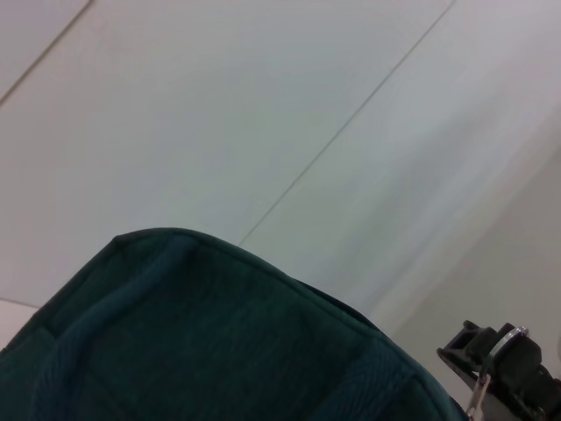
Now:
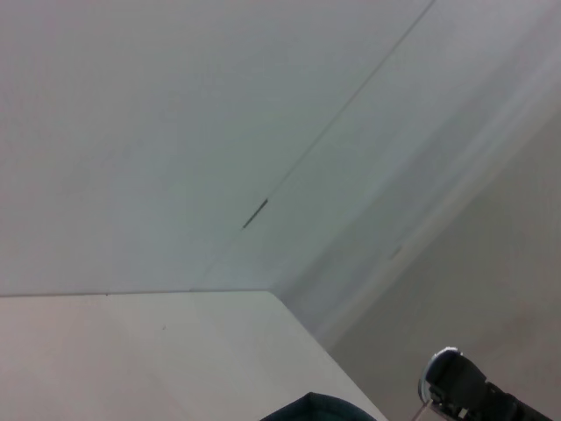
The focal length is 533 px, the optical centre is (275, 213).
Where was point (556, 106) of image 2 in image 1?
[492, 215]
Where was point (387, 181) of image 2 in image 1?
[340, 260]
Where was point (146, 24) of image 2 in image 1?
[153, 90]
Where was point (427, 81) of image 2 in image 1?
[366, 169]
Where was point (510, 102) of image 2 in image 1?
[445, 202]
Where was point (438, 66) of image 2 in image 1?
[375, 157]
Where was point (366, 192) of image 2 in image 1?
[322, 266]
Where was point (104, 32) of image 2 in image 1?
[124, 91]
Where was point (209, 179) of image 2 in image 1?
[188, 224]
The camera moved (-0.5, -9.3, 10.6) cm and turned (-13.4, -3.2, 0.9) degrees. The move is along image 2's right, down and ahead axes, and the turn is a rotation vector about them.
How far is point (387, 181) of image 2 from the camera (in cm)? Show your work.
Match in image 1: (340, 260)
Lens distortion: small
With the camera's turn undone = (340, 260) rotated by (13.4, 3.2, -0.9) degrees = (371, 133)
Disparity in y = 133 − 181 = -48 px
Pixels from centre = 133 − 213 = -80 px
Depth = (focal length × move down − pixels from centre × move ahead) / disparity = (533 × (-9.3) − (-80) × 10.6) / (-48) = (-4956.9 − (-848)) / (-48) = -4108.9 / (-48) = 85.6 cm
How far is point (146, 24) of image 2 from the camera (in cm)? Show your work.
Match in image 1: (153, 90)
Lens distortion: small
With the camera's turn undone = (153, 90) rotated by (13.4, 3.2, -0.9) degrees = (172, -47)
Disparity in y = -47 − 24 = -71 px
Pixels from centre = -47 − 213 = -260 px
Depth = (focal length × move down − pixels from centre × move ahead) / disparity = (533 × (-9.3) − (-260) × 10.6) / (-71) = (-4956.9 − (-2756)) / (-71) = -2200.9 / (-71) = 31.0 cm
